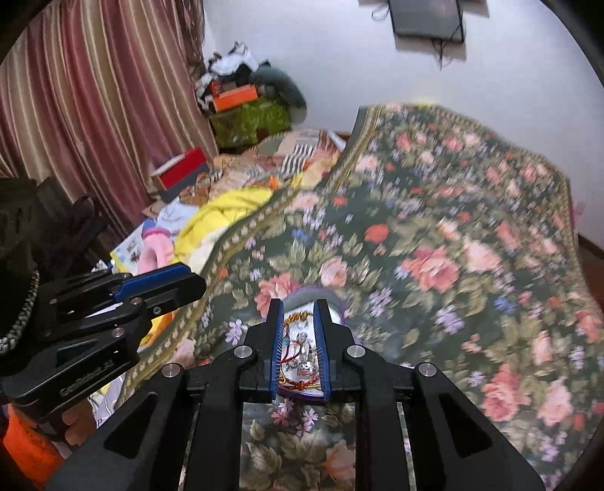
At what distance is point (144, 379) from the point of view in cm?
22.3

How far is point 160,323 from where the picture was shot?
0.34 meters

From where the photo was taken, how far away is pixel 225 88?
1214 millimetres

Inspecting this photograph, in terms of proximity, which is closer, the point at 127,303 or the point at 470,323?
the point at 127,303

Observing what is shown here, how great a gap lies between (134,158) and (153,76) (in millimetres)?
655

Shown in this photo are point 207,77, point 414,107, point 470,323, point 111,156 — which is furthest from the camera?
point 207,77

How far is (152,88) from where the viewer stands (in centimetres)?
116.1

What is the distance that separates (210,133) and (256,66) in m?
0.63

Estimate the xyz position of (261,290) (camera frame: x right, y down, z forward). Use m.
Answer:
(-0.037, 0.045, 0.257)

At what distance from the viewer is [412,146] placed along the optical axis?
0.51 m

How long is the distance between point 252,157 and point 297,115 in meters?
0.88

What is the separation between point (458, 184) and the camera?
40.4cm

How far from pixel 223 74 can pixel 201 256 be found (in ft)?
4.86

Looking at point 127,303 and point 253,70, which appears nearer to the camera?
point 127,303

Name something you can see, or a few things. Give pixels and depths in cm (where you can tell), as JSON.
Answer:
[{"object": "tray", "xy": [313, 293]}, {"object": "bedspread", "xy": [433, 264], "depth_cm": 21.4}, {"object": "jewelry", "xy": [299, 349]}]

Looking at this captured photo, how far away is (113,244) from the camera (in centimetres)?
134.8

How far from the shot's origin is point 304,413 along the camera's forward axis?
16.5cm

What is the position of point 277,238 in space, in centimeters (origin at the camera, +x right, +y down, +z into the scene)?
(-2.3, -1.6, 30.9)
